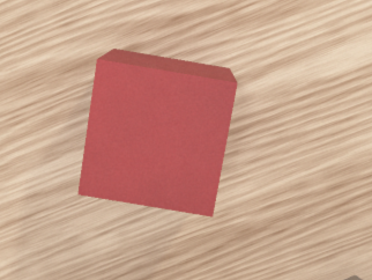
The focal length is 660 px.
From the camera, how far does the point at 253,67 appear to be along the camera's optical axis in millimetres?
248

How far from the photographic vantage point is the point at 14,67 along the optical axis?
249mm

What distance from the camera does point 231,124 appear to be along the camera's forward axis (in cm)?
25.2

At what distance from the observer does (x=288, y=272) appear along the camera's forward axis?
0.265 meters

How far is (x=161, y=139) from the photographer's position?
0.684 feet

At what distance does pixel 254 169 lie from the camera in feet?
0.840

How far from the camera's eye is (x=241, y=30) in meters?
0.245

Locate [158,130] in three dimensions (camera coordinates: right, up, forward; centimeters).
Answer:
(-0.9, 0.3, 20.8)

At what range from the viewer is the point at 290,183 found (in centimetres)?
25.7

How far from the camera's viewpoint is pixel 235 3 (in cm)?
24.3

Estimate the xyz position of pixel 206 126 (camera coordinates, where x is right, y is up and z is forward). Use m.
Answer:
(0.006, 0.004, 0.207)

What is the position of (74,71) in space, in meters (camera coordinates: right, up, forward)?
(-0.042, 0.026, 0.249)

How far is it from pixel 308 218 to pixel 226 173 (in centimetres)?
3.7
